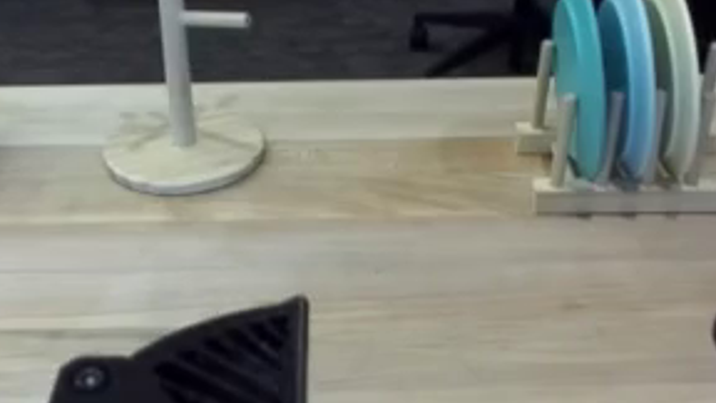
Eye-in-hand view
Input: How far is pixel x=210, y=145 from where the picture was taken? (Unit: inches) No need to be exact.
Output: 22
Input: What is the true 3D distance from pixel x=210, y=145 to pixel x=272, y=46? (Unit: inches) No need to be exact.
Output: 92
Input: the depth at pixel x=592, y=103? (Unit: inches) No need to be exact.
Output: 19
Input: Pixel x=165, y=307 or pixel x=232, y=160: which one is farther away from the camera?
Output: pixel x=232, y=160
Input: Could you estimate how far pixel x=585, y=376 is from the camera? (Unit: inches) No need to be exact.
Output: 16
